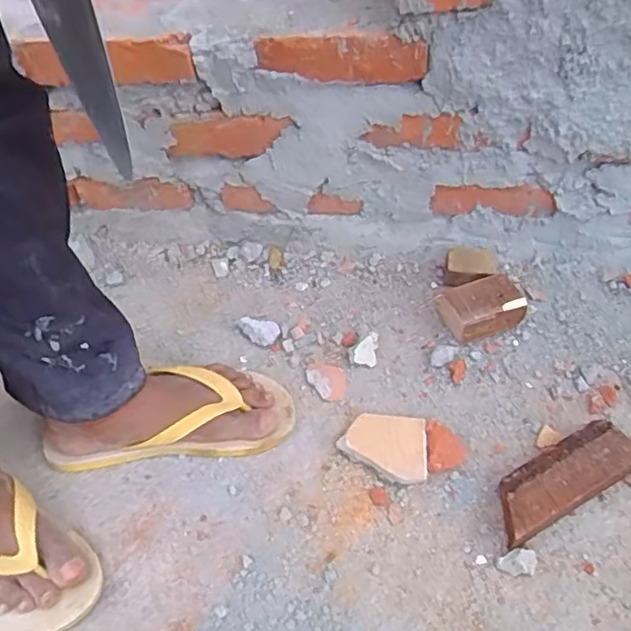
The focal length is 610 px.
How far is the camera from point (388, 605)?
49.9 centimetres

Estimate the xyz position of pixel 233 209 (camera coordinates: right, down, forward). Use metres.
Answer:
(-0.100, -0.129, 0.754)

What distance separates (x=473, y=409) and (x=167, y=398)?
12.18 inches

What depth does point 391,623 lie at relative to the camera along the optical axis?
49.0 cm

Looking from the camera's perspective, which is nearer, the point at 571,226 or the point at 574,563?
the point at 574,563

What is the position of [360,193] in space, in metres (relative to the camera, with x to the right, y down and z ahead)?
(0.053, -0.142, 0.705)

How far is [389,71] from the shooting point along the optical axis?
59.7cm

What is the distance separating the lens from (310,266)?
760mm

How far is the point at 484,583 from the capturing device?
0.50 meters

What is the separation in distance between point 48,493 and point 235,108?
0.43 m

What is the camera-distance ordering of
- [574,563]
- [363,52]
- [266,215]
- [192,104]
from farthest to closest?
[266,215], [192,104], [363,52], [574,563]

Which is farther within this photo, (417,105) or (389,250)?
(389,250)

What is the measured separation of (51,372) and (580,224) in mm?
575

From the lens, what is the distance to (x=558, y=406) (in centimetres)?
61.2

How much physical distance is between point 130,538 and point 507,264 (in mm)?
518

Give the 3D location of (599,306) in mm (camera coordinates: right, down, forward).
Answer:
(329, -10, 690)

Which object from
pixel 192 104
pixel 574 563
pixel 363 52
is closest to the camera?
pixel 574 563

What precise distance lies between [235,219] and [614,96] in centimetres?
43.8

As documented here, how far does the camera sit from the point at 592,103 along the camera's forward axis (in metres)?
0.58

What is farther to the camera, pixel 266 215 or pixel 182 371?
pixel 266 215

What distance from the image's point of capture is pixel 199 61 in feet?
2.03

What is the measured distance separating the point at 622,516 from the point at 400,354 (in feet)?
0.88

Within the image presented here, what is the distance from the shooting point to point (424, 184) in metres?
0.69
